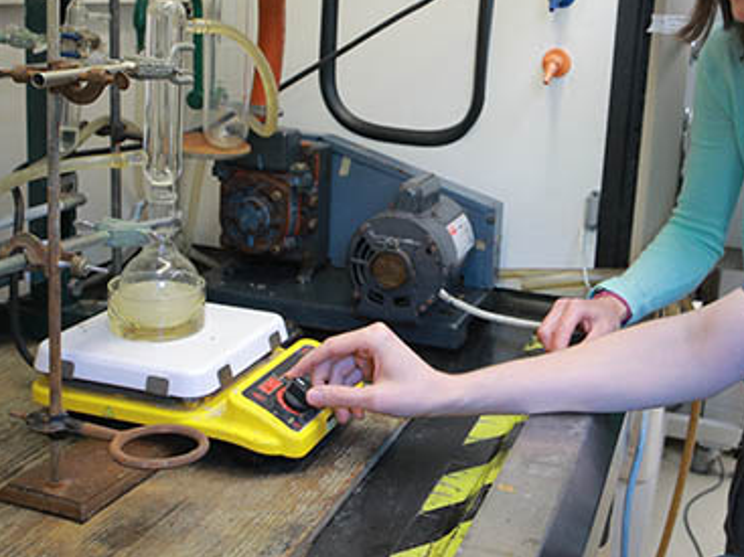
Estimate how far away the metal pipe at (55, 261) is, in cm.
97.6
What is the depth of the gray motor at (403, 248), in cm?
152.4
